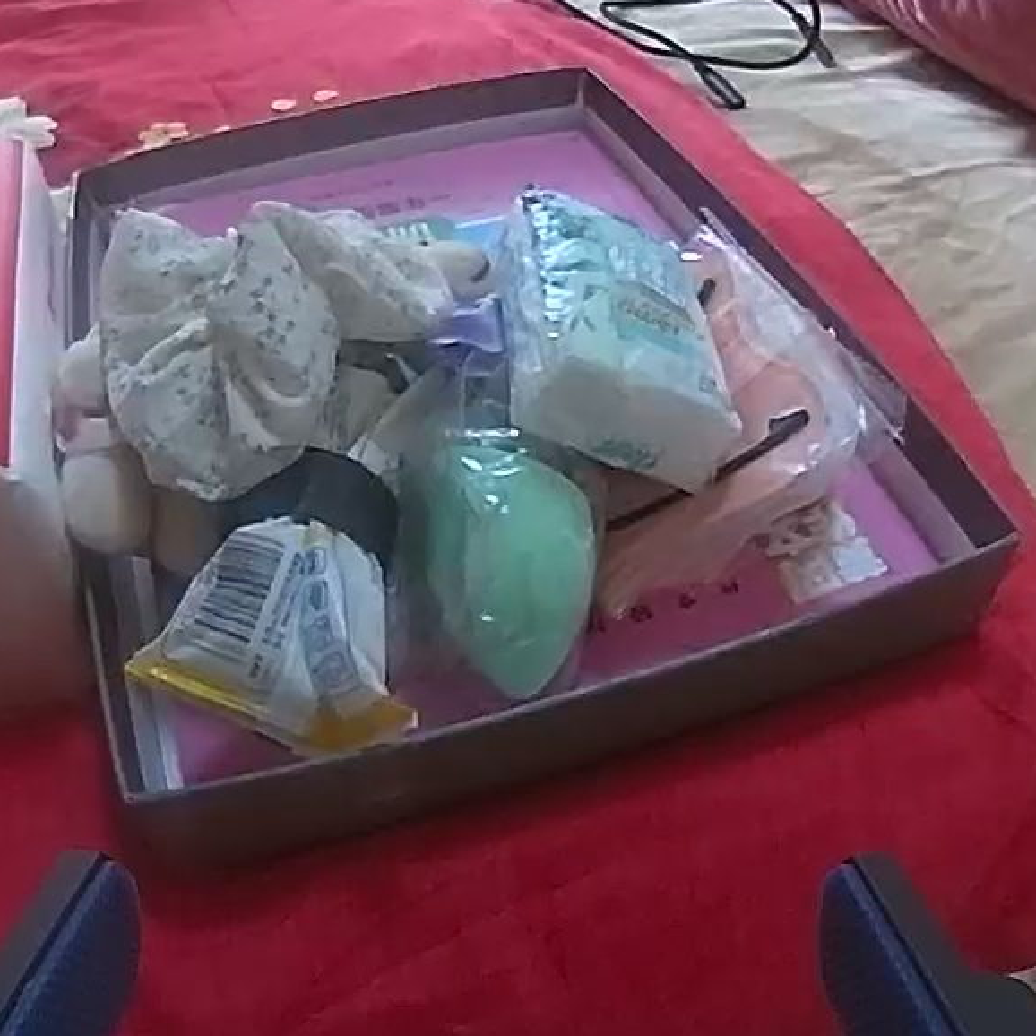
**Question:** Seen in the photo, is the wrapped tissue pack near (630, 352) positioned left or right of the floral scrunchie near (226, 352)?
**Answer:** Right.

**Question:** To get to the tray near (961, 522) in this view, which way must the wrapped tissue pack near (630, 352) slide, left or right?
**Answer:** Right.

**Question:** Considering only width, is the wrapped tissue pack near (630, 352) too wide to pass between fingers opened to 4 centimetres? Yes or no?
**Answer:** Yes.

**Question:** On the image's horizontal axis, does the tray near (961, 522) fall left or right of the yellow sachet near (271, 638)?
**Answer:** Right.

